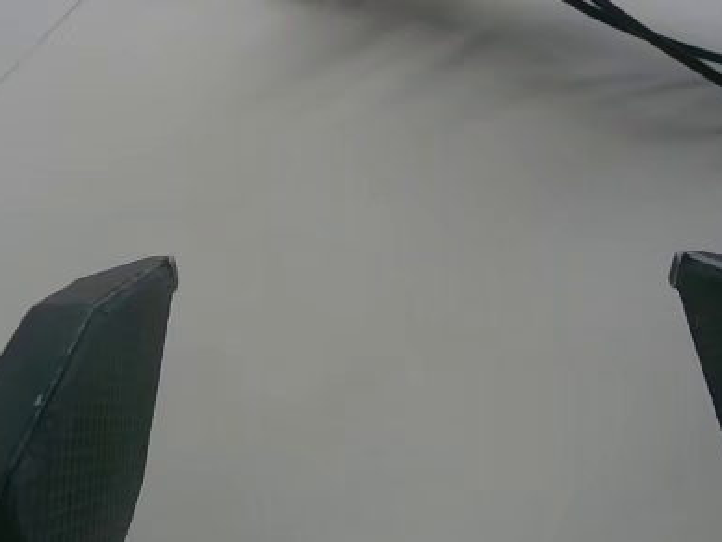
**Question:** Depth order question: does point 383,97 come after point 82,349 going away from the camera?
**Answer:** Yes

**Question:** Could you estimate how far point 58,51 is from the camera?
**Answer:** 42.5 centimeters

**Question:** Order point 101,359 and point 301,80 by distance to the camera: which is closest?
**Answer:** Point 101,359

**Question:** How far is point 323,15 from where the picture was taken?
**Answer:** 43.4 centimeters

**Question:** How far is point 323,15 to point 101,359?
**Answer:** 39.5 centimeters

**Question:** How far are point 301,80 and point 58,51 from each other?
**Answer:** 15.4 centimeters

